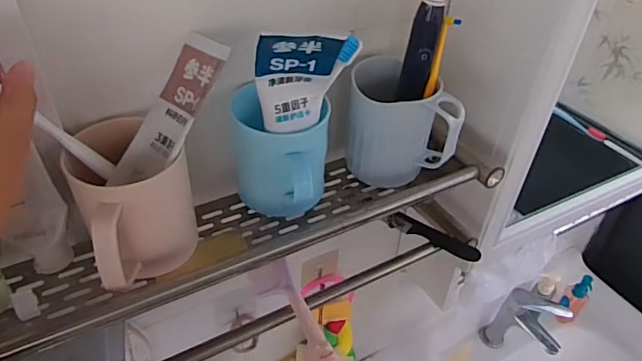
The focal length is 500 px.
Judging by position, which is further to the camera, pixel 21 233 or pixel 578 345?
pixel 578 345

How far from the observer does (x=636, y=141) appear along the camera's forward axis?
1.059m

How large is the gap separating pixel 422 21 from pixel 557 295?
80.1 centimetres

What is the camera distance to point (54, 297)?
391 millimetres

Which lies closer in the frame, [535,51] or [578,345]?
[535,51]

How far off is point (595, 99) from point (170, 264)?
1.054 meters

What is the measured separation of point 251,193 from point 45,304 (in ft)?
0.611

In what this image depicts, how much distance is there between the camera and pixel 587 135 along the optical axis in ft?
3.640

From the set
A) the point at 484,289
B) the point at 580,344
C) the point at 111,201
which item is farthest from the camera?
the point at 580,344

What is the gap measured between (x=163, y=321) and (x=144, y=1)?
345mm

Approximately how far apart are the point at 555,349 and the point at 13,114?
2.957 ft

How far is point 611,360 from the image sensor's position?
972 millimetres

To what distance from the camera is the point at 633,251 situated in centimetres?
105.6

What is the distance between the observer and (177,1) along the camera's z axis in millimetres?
519

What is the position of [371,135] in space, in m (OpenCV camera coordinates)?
(0.047, -0.041, 0.465)

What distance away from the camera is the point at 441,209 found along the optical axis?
0.563 m

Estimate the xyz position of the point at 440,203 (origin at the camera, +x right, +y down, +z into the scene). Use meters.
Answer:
(0.141, 0.028, 0.584)

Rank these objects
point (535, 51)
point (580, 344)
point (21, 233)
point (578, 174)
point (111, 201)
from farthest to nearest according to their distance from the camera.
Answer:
point (578, 174) → point (580, 344) → point (535, 51) → point (21, 233) → point (111, 201)

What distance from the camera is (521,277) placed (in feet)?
2.540

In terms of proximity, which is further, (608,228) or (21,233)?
(608,228)

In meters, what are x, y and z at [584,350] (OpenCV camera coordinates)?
(0.552, 0.356, 1.005)

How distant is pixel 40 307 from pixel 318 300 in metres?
0.231

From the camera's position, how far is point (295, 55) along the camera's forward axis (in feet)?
1.187
